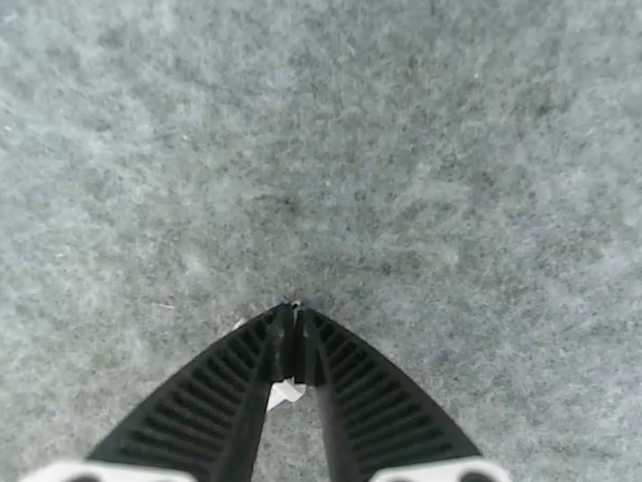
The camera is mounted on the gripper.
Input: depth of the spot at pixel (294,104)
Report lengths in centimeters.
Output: 12.1 cm
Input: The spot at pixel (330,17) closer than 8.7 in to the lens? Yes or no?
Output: yes
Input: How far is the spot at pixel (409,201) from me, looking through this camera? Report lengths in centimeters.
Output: 12.6 cm
